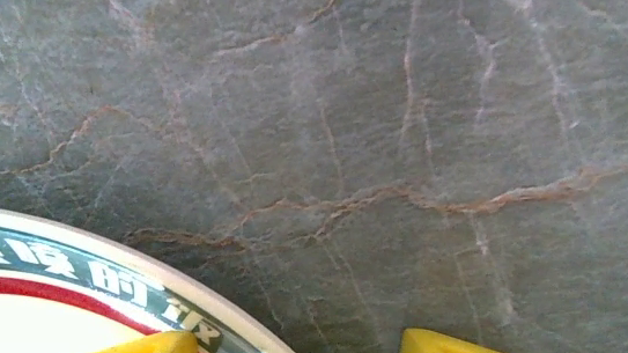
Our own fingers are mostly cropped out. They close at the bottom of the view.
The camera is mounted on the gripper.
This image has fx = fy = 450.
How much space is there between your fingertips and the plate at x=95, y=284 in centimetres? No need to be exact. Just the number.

4

